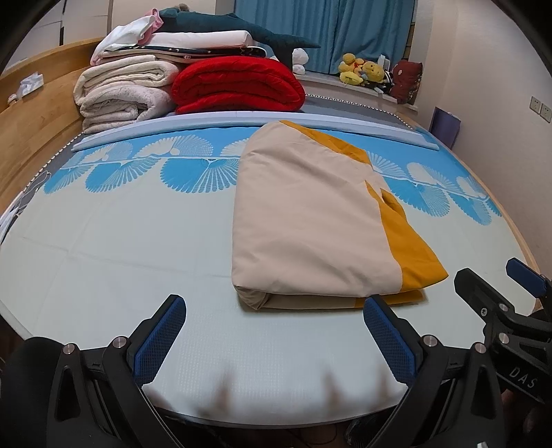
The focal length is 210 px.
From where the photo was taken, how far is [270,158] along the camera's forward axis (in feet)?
1.16

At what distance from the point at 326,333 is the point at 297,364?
5.4cm

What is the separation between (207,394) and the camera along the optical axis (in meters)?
0.18

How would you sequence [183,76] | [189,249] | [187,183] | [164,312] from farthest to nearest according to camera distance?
1. [183,76]
2. [187,183]
3. [189,249]
4. [164,312]

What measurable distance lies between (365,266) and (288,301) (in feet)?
0.34

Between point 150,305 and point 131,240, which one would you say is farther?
point 131,240

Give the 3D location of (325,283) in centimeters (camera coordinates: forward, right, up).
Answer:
(22.5, 5.6, -5.4)

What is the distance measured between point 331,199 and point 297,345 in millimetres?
209

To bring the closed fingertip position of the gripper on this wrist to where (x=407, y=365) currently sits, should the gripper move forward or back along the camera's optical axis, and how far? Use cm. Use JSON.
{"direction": "back", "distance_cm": 6.9}

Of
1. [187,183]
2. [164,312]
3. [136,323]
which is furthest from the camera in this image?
[187,183]

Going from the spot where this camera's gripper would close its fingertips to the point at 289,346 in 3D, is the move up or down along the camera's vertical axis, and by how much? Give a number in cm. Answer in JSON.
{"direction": "down", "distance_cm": 9.8}

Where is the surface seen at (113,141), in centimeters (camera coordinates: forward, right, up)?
(60.9, -64.8, 37.4)

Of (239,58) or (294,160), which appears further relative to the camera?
(239,58)

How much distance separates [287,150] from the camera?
354mm

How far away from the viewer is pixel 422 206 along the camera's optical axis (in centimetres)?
45.6

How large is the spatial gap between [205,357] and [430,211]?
0.58 metres

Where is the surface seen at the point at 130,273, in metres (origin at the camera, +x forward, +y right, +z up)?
(0.272, -0.225, -0.061)

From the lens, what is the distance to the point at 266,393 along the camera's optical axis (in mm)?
185

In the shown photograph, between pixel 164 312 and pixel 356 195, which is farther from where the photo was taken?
pixel 356 195

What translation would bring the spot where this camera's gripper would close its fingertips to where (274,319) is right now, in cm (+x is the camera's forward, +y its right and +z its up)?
(11.8, 0.0, -7.1)

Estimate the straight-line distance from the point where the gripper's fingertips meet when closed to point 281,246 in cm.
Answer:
10.9

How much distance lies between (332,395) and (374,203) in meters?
0.28

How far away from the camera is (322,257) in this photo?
9.22 inches

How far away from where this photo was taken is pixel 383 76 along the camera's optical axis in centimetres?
104.0

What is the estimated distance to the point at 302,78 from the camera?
1063 mm

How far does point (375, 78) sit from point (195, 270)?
5.231ft

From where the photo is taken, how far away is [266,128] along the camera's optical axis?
0.40 meters
